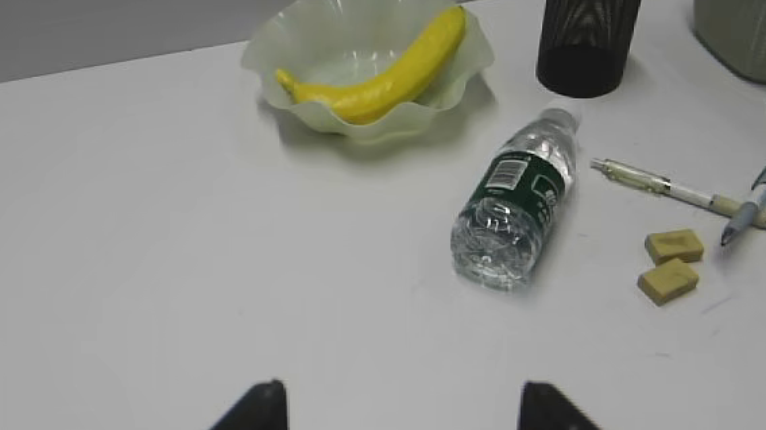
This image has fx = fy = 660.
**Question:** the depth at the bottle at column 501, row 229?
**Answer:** 41.9 cm

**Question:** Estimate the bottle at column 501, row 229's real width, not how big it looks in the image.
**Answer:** 5.5 cm

